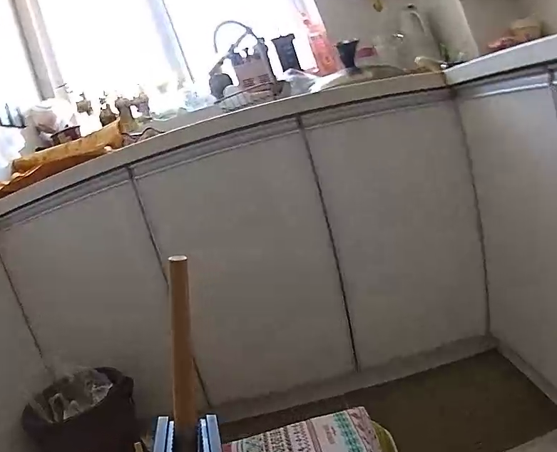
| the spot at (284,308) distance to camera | 1.030 m |
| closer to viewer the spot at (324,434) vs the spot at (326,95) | the spot at (324,434) |
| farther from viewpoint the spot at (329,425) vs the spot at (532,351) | the spot at (532,351) |
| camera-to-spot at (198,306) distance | 1.007 m |
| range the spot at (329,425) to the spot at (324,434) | 0.020 m |
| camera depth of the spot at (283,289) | 1.021 m |
